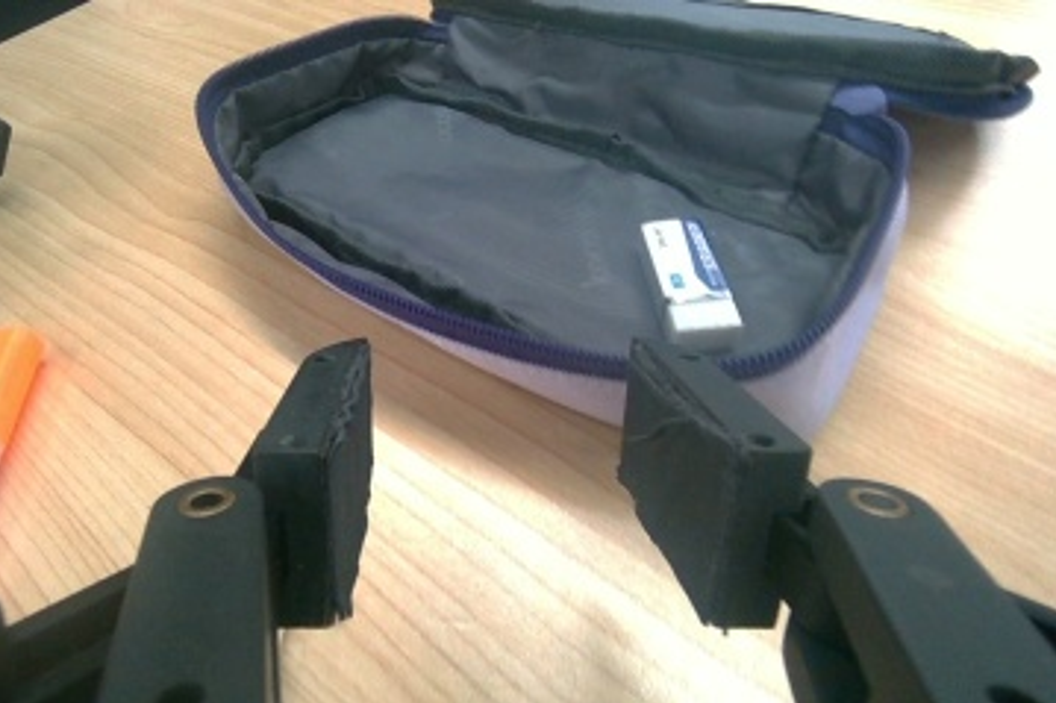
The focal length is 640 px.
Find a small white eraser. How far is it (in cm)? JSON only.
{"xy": [692, 286], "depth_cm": 17.3}
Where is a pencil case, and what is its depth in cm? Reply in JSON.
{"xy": [457, 151], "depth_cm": 24.3}
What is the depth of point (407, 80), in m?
0.271
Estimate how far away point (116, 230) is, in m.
0.254
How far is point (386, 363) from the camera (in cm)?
19.3
